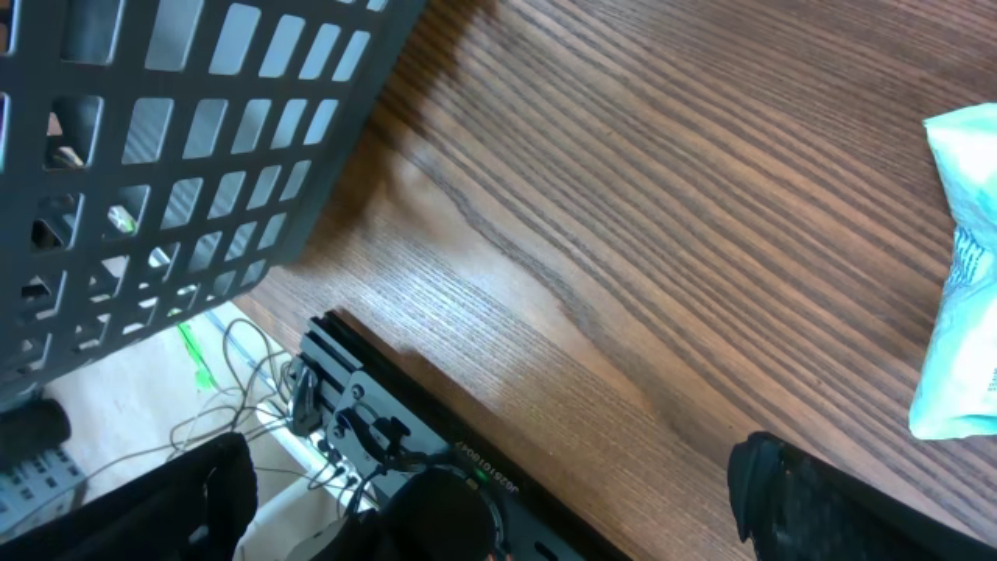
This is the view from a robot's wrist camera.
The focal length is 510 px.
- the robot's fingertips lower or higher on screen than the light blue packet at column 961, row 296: lower
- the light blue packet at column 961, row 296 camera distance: 7 inches
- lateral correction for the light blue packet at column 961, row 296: right
